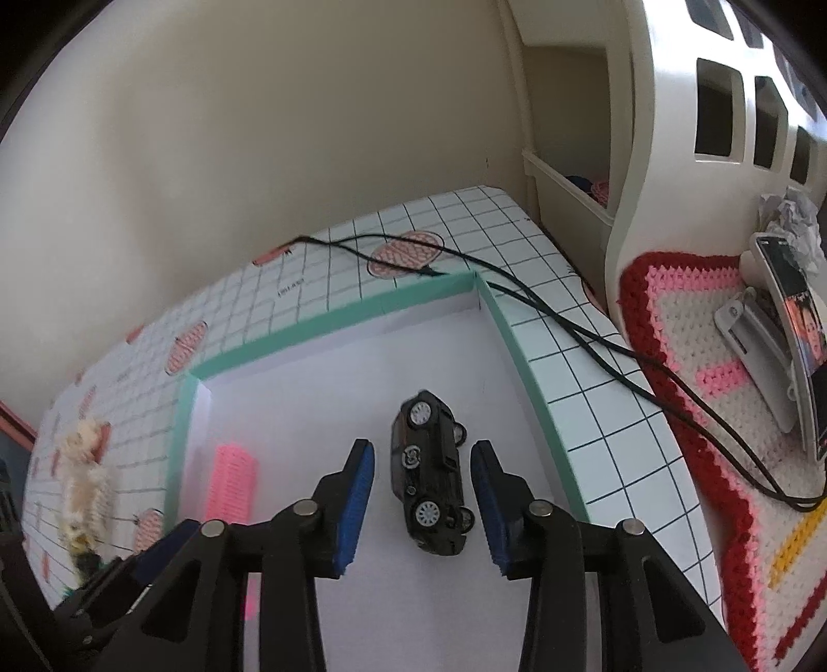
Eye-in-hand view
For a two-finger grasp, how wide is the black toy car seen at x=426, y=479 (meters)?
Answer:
~0.029 m.
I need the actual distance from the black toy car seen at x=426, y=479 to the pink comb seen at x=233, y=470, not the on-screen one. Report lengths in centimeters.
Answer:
~11.7 cm.
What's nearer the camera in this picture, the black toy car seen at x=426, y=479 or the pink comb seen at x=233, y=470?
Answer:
The black toy car.
